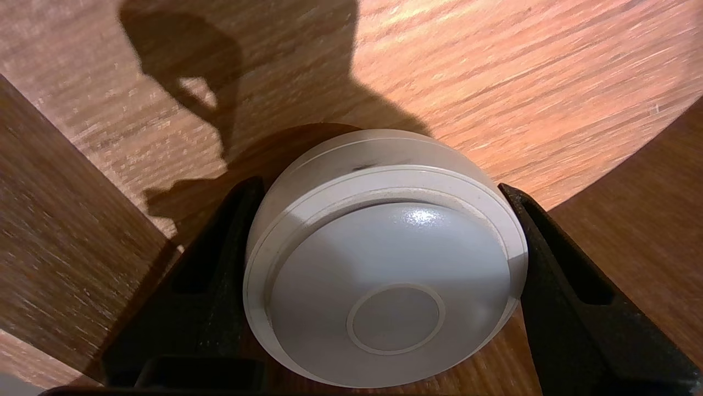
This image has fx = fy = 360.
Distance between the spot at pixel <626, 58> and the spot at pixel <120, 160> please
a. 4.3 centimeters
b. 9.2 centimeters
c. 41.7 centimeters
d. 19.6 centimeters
d. 19.6 centimeters
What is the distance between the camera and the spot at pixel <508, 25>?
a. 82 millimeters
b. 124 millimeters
b. 124 millimeters
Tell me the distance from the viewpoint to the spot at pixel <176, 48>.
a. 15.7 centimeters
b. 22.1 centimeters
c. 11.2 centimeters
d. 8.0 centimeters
c. 11.2 centimeters
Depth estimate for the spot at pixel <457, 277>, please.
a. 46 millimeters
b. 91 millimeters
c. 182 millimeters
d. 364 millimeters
b. 91 millimeters
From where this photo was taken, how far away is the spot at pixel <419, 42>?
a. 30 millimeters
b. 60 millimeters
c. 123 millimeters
c. 123 millimeters
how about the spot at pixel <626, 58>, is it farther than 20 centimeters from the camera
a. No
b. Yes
a. No
